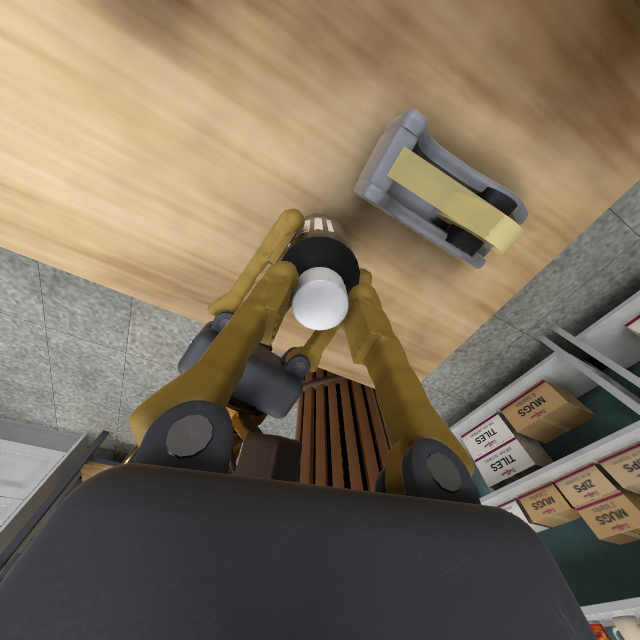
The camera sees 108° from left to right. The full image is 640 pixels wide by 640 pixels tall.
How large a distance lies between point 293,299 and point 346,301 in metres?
0.03

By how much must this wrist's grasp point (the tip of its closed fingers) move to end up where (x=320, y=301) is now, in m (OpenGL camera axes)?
(0.000, -0.004, 0.012)

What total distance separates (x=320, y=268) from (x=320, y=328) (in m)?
0.03

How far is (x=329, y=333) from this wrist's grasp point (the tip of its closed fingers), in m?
0.06

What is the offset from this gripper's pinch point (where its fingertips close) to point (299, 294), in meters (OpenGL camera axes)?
(-0.011, -0.001, 0.014)

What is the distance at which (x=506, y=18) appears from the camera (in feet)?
0.54

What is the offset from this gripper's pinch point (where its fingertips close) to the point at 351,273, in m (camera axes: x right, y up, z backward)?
(0.020, 0.016, -0.015)

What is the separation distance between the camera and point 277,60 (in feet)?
0.57

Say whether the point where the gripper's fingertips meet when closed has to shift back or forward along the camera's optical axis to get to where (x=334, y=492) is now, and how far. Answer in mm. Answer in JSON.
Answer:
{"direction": "back", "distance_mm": 93}

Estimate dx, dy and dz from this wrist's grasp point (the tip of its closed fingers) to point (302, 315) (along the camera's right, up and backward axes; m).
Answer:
(-0.010, -0.012, 0.008)

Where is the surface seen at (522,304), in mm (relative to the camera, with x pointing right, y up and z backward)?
(1079, 83, -1234)

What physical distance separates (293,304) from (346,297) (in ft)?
0.09

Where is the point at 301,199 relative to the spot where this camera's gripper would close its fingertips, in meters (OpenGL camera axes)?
(-0.018, 0.101, -0.087)

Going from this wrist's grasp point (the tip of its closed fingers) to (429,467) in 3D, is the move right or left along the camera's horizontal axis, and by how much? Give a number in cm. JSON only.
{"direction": "right", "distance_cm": 2.8}

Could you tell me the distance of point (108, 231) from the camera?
235mm

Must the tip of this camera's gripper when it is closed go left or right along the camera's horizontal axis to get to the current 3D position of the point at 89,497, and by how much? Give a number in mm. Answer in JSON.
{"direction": "left", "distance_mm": 32}

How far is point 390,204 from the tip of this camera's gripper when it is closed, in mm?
117

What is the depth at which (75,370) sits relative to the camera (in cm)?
144.3

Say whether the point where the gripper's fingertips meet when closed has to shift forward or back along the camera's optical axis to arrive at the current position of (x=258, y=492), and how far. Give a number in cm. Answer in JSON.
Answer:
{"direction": "back", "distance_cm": 9.7}

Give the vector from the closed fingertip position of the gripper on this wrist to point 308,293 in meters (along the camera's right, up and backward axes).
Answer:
(-0.006, -0.001, 0.015)
